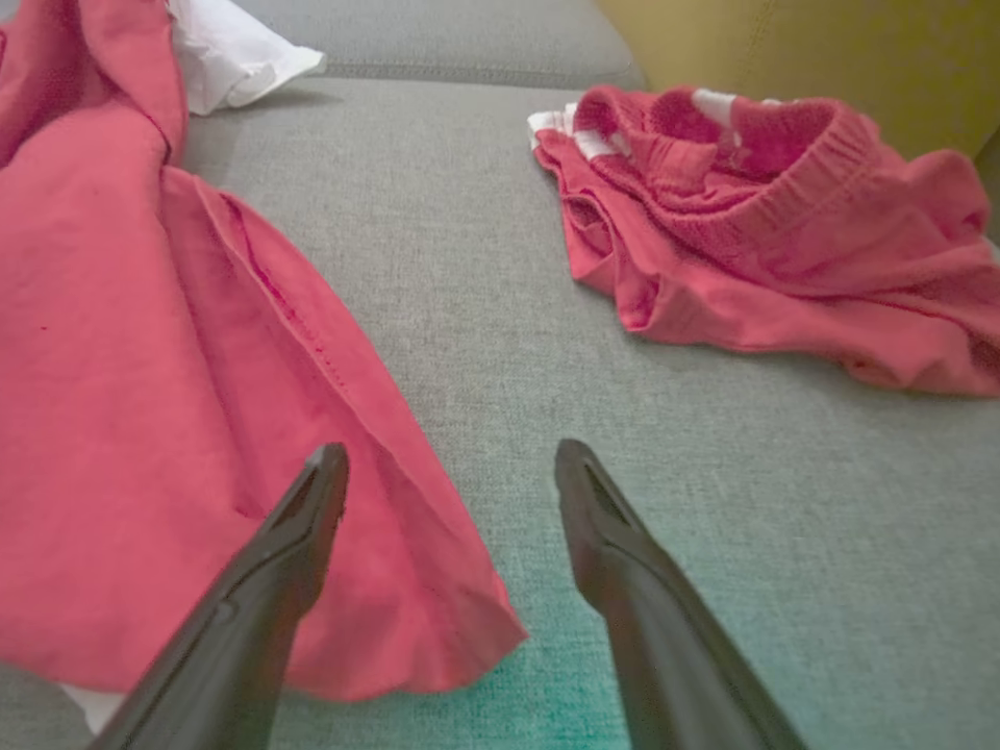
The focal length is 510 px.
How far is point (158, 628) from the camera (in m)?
0.101
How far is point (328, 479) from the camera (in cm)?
9.3
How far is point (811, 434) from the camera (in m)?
0.152
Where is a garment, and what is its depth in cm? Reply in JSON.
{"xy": [768, 238], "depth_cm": 16.0}
